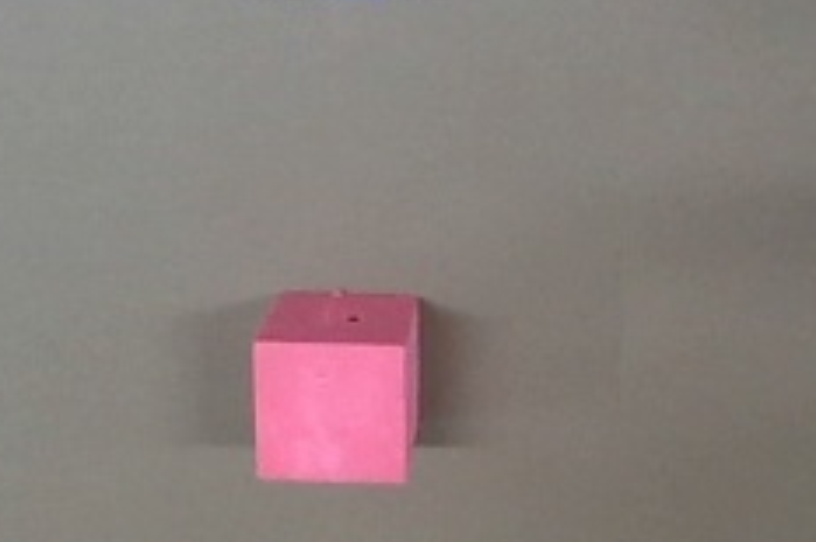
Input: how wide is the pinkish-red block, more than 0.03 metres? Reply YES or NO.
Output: YES
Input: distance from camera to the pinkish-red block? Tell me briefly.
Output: I'd say 0.529 metres.
